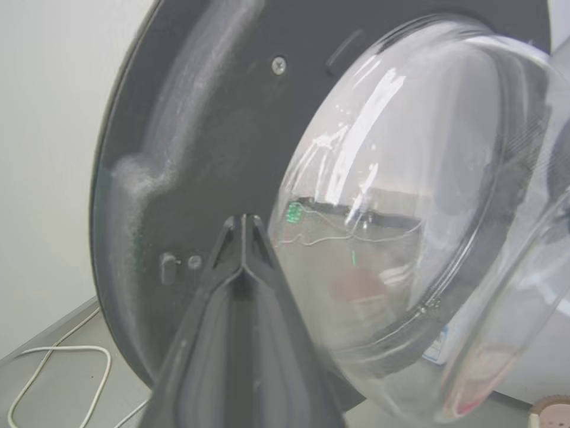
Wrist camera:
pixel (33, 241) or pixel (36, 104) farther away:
pixel (33, 241)
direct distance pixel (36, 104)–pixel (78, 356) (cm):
64.2
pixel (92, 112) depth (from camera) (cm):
63.9
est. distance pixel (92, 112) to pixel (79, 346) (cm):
63.3
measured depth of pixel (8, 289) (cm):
64.9
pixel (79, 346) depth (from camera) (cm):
74.8
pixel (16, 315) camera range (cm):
68.3
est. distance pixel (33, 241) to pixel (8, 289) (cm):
14.0
